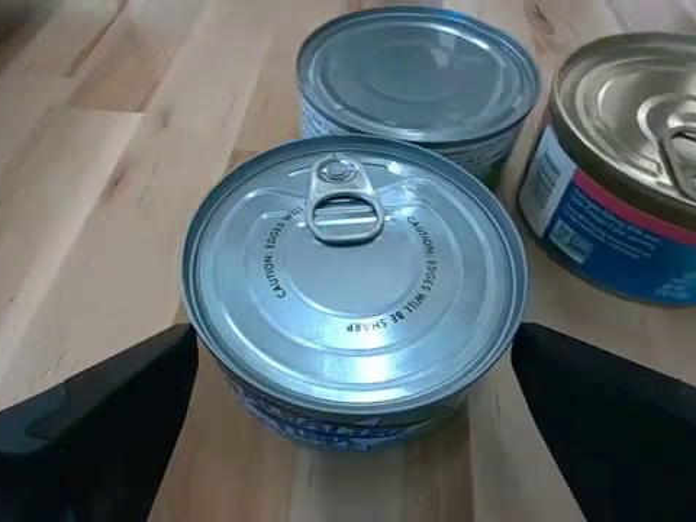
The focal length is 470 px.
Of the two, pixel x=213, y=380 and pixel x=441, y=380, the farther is pixel x=213, y=380.
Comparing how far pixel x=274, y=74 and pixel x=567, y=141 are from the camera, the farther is pixel x=274, y=74.
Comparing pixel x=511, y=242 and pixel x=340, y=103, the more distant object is pixel x=340, y=103.
